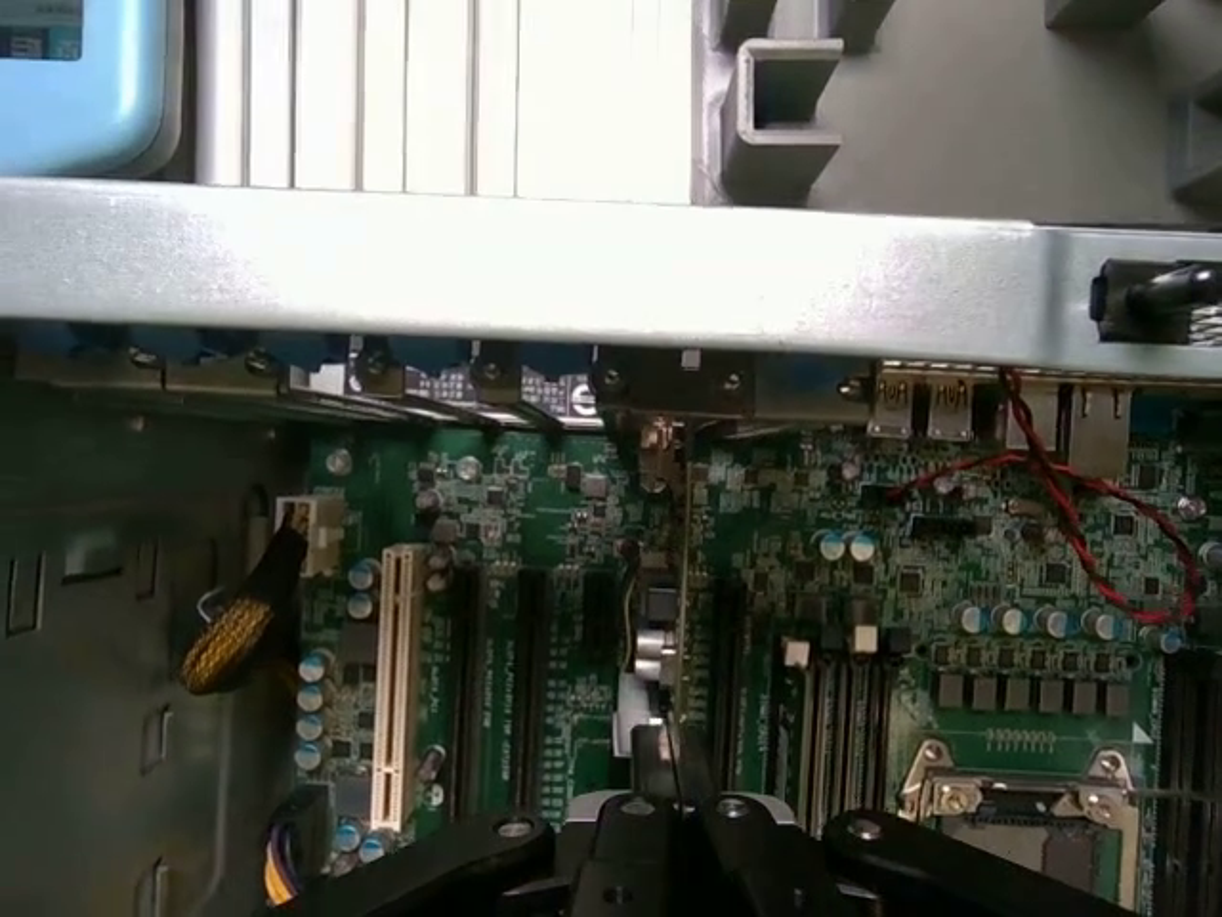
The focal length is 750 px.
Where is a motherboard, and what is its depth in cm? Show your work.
Position in the image: (913, 654)
Edge pixels: (300, 638), (1166, 679)
Apparent span = √((1166 − 300)² + (679 − 638)²) = 867 px
Actual span ≈ 27.6 cm
Distance = focal length × actual span ÷ apparent span = 750 × 27.6 ÷ 867 = 23.9 cm
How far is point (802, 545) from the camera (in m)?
0.238
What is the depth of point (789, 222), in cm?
8.6
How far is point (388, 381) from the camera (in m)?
0.131
